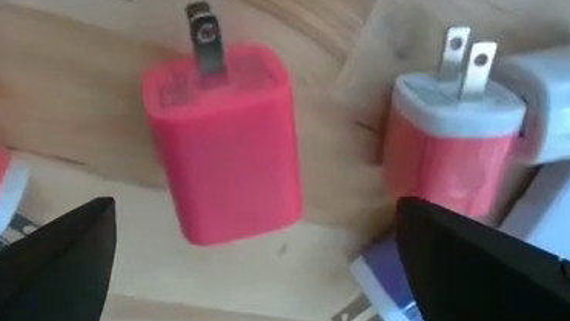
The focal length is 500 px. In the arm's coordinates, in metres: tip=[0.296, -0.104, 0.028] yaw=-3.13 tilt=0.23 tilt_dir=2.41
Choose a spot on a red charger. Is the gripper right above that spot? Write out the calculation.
Red charger: pixel (223, 148)
Where the gripper would land: (253, 194)
Error right in the picture: about -0.007 m
Error up in the picture: about 0.014 m
Picture right, in the arm's axes = (cos(yaw), sin(yaw)) = (cos(-3.13), sin(-3.13)) = (-1.000, -0.012)
Picture up, in the arm's axes = (-sin(yaw), cos(yaw)) = (0.012, -1.000)
Move = error right * picture right + error up * picture up = -0.007 * (-1.000, -0.012) + 0.014 * (0.012, -1.000) = (0.007, -0.014) m
Target = tip + move = (0.296, -0.104) + (0.007, -0.014) = (0.303, -0.118) m
Length of the move = sqrt(0.007^2 + (-0.014)^2) = 0.016 m
Lined up (within 0.02 m)? 0.016 < 0.02, so yes
